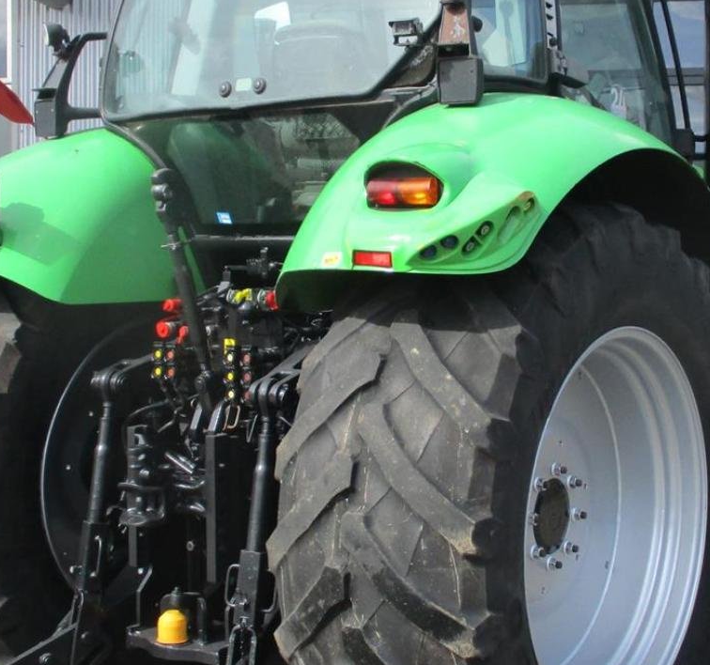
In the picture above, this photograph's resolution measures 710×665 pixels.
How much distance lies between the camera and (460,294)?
252 centimetres

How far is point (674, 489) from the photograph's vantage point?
3234mm

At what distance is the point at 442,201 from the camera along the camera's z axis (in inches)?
94.3

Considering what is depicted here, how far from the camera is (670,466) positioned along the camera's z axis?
3230mm

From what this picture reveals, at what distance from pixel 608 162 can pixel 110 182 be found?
137cm

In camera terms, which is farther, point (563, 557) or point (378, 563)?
point (563, 557)

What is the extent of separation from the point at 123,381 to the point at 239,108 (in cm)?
78

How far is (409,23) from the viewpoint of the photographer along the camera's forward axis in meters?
3.04

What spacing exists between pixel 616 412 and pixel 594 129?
0.83 m

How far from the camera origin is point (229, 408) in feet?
9.86

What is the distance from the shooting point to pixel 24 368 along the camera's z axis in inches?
129

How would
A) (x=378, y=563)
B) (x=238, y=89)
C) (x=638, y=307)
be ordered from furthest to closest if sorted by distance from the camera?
(x=238, y=89) > (x=638, y=307) > (x=378, y=563)

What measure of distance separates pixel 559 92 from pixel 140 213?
120 centimetres

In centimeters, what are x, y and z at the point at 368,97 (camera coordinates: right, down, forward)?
(3, -59, 309)

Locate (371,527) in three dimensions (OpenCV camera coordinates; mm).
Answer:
(32, 380, 2408)

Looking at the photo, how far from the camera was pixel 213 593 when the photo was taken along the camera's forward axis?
308 cm

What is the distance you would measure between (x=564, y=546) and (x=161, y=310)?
4.40 feet

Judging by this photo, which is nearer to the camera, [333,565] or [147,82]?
[333,565]

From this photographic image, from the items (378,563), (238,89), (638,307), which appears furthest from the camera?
(238,89)

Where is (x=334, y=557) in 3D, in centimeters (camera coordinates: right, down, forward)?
(-4, 44, 243)

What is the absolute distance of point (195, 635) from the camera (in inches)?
120

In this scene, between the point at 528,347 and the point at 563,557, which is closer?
the point at 528,347

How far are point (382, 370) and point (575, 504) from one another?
0.92 metres
